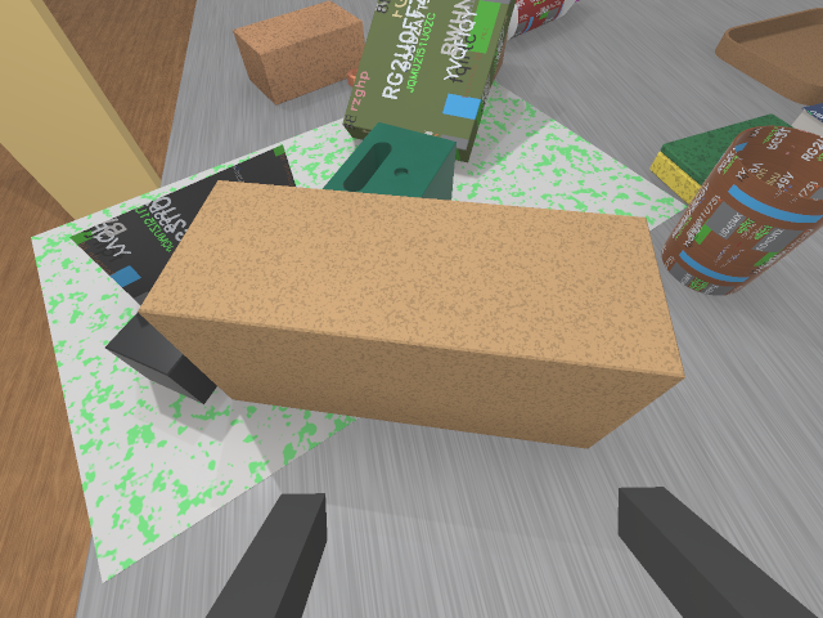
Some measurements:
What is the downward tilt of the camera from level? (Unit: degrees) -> 57
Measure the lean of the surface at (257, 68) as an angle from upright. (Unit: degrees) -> 1
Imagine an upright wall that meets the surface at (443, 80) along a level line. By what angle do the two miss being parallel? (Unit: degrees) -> 57
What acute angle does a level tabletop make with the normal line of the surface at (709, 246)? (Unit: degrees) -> 3
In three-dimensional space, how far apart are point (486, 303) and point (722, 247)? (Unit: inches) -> 7.0
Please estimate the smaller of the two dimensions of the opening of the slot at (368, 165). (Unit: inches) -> 0.5
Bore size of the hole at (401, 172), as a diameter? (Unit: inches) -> 0.4
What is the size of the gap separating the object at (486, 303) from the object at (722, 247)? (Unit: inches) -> 3.2
